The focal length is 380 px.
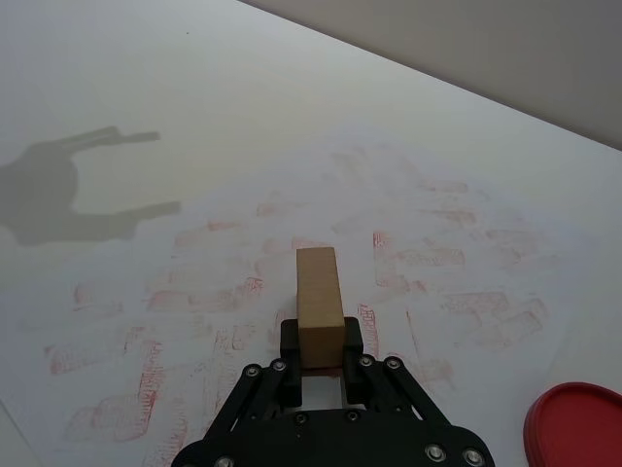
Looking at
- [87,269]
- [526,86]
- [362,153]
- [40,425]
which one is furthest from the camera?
[526,86]

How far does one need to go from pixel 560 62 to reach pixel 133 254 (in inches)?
16.71

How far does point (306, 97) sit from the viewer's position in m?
0.35

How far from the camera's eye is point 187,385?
0.546ft

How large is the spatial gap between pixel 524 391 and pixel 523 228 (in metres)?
0.12

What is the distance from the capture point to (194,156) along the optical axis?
10.88 inches

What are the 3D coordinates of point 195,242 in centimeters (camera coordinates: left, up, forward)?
(6.8, -0.5, 22.3)

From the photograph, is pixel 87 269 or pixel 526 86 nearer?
pixel 87 269

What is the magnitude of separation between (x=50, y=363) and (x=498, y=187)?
0.30 metres

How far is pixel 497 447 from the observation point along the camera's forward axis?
0.540 ft

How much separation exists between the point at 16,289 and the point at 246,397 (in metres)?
0.14

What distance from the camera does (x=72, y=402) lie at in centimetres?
16.2

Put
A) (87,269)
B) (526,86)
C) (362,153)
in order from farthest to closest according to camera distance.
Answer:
1. (526,86)
2. (362,153)
3. (87,269)

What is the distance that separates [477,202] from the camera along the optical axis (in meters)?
0.27

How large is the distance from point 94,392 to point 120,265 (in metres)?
0.07

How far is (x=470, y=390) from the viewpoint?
0.594 feet

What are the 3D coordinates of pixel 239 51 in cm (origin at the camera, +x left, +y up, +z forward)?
(7.6, 18.9, 39.5)

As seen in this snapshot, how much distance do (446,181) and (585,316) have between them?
0.12m

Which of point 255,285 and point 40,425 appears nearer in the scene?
point 40,425

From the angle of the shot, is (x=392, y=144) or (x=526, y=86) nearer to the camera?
(x=392, y=144)

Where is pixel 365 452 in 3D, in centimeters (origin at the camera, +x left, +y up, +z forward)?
(-1.4, -5.7, 9.8)

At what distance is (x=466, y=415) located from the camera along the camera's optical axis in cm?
17.2

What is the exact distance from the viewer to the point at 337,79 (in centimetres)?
38.1
